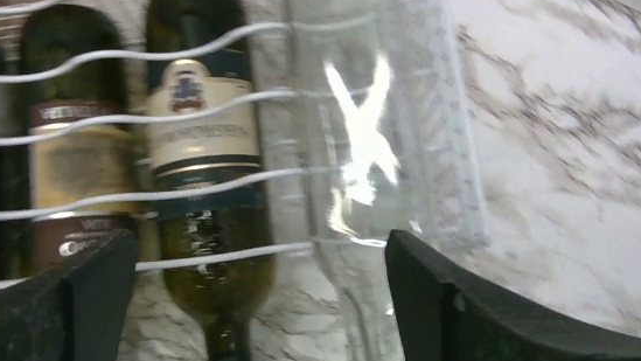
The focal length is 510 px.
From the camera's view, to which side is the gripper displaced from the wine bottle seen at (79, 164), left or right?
right
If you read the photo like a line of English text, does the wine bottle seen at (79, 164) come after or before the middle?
before
